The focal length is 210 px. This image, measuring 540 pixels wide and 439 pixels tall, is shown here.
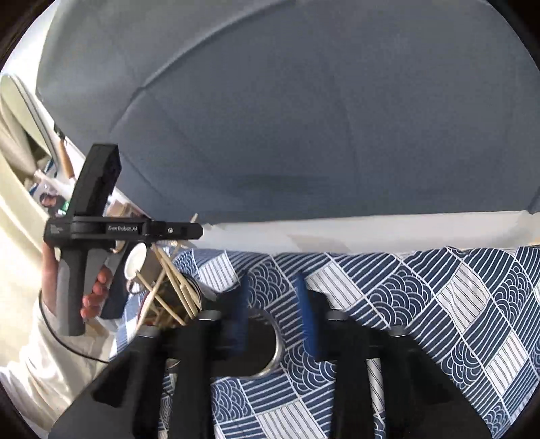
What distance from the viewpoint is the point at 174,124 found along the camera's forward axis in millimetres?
237

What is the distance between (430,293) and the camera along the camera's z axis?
0.659ft

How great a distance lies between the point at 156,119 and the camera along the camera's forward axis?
233mm

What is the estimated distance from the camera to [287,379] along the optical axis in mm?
225

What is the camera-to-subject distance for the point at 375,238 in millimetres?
295

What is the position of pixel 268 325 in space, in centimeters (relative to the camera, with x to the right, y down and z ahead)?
(-0.2, 14.5, 27.3)

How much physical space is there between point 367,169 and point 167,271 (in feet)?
0.83

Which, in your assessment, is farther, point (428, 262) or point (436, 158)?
point (428, 262)

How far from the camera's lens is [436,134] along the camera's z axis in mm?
151

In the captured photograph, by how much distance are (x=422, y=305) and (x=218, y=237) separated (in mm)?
453

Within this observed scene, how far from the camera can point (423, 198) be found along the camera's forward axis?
233 mm

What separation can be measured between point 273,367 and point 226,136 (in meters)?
0.32

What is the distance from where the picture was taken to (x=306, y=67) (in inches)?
5.75

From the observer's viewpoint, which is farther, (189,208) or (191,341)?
(189,208)

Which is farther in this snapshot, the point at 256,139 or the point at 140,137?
the point at 140,137

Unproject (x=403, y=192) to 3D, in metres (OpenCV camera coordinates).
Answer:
(0.182, -0.043, 0.238)

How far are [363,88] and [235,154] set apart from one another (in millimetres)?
181
